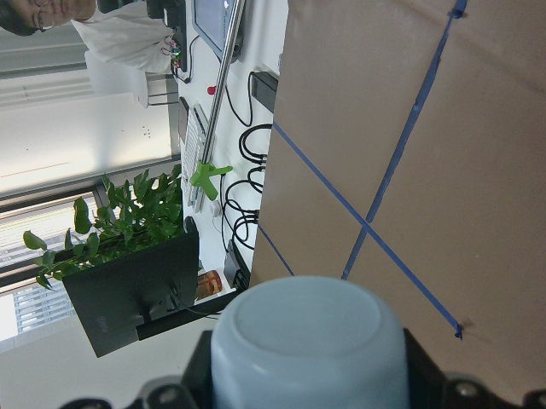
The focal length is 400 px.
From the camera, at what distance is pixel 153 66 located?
1482mm

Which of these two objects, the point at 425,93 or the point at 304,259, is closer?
the point at 425,93

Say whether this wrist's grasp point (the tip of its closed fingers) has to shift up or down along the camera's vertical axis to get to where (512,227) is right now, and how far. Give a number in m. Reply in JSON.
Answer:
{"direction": "up", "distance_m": 0.039}

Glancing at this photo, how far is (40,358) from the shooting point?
232.6cm

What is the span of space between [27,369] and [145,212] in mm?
1213

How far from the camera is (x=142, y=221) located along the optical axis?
9.758ft

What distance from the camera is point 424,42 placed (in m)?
0.351

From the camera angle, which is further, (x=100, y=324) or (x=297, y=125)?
(x=100, y=324)

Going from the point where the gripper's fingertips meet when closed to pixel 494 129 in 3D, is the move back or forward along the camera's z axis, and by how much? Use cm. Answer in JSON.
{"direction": "forward", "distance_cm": 15.6}

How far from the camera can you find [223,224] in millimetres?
1230

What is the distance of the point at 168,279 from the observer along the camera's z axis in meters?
1.051

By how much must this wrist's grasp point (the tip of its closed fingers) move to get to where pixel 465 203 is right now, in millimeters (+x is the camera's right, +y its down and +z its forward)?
(161, -59, 199)

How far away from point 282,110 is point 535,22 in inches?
14.29

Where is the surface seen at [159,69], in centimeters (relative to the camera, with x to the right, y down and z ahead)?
(-43.5, -51.3, 150.5)

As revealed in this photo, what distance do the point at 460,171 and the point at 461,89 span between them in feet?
0.236

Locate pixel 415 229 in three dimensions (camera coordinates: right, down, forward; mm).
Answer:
(150, 27, 421)

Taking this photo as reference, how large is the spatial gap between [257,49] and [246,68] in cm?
6.9

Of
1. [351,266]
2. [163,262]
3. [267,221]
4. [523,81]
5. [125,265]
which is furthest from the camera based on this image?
[163,262]

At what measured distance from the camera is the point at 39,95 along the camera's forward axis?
316.2 cm

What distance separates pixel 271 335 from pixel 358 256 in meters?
0.425

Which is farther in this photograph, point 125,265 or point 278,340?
point 125,265

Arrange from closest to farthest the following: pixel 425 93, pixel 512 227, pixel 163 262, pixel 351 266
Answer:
1. pixel 512 227
2. pixel 425 93
3. pixel 351 266
4. pixel 163 262

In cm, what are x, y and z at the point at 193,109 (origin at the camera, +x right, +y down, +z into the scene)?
(-23.3, -27.2, 113.3)

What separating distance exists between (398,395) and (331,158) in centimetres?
42.3

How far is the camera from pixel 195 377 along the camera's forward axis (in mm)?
119

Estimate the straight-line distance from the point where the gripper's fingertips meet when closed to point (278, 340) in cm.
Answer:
5.2

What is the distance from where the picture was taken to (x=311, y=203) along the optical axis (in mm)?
594
